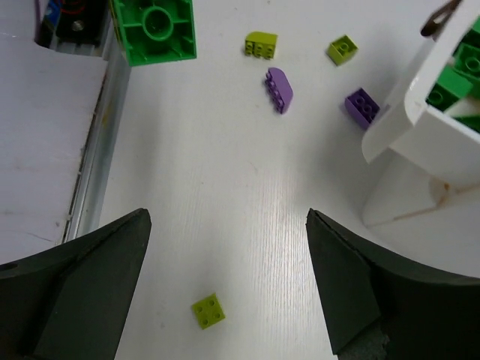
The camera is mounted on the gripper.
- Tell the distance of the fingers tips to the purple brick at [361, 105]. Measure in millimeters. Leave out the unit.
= 359
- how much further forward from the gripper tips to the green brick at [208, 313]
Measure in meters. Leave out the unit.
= 0.021
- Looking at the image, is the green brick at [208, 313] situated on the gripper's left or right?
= left
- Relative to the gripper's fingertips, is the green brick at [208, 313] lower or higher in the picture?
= lower
